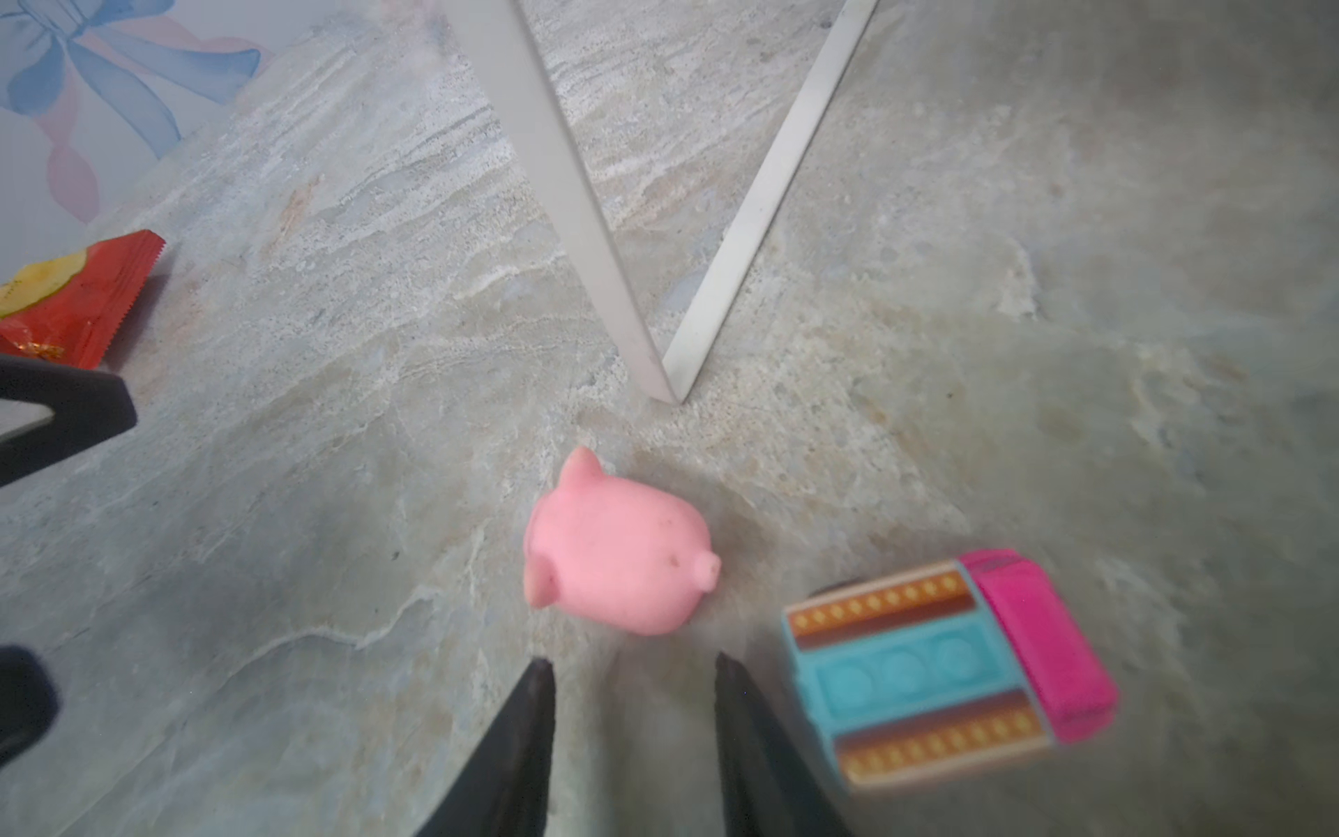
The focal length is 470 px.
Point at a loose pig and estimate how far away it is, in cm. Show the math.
Location: (618, 554)
Opposite edges: (532, 513), (700, 603)
Size in pixels = sqrt((700 - 532)^2 + (603 - 513)^2) = 191 px
Actual size ≈ 4.0 cm
Depth = focal length * actual size / size in pixels = 470 * 4.0 / 191 = 9.8 cm
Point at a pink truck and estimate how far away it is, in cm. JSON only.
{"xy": [943, 667], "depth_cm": 6.9}
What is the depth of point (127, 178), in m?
0.38
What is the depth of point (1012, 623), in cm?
7.0
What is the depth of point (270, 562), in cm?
15.3
